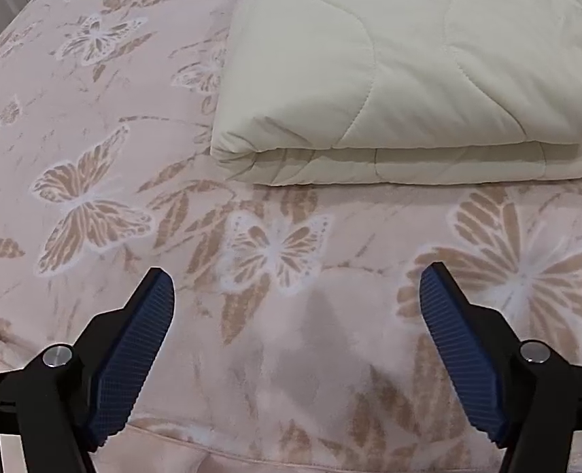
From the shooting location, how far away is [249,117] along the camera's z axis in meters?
0.213

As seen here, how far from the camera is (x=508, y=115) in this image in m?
0.179

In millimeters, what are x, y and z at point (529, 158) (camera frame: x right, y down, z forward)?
(148, -43, 225)

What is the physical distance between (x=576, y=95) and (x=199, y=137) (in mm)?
266

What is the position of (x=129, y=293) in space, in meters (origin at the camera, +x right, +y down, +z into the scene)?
(-0.105, 0.040, 0.259)

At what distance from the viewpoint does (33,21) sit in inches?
19.05

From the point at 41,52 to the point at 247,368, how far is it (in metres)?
0.468

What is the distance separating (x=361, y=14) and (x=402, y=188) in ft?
0.382

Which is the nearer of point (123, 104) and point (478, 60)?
point (478, 60)

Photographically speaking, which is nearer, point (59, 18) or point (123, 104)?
point (123, 104)

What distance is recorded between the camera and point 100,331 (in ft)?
0.280

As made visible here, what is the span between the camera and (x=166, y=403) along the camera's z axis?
0.747ft

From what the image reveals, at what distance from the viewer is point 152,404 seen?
0.228 metres

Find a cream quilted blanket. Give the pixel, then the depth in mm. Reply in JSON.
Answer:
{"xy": [421, 35], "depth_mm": 184}

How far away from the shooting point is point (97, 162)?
12.66 inches

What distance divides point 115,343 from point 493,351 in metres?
0.079

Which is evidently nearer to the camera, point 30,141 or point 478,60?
point 478,60

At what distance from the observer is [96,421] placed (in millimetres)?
67

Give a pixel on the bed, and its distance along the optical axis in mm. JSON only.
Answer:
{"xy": [37, 96], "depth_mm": 385}
